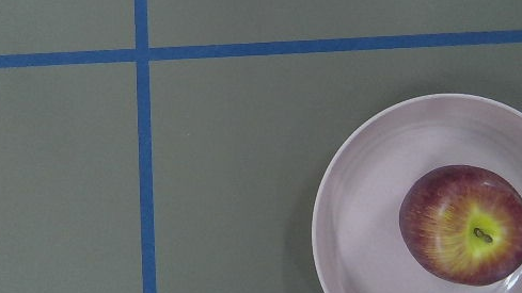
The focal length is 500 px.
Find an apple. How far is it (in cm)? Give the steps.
Position in the image: (467, 228)
Endpoints: (424, 266), (508, 183)
Size in pixels = √((508 − 424)² + (266 − 183)²) = 118 px
Actual size ≈ 7.4 cm
Distance = focal length × actual size / size in pixels = 500 × 7.4 / 118 = 31.4 cm
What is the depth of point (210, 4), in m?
0.391
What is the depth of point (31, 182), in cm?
38.2
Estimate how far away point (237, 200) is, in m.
0.379
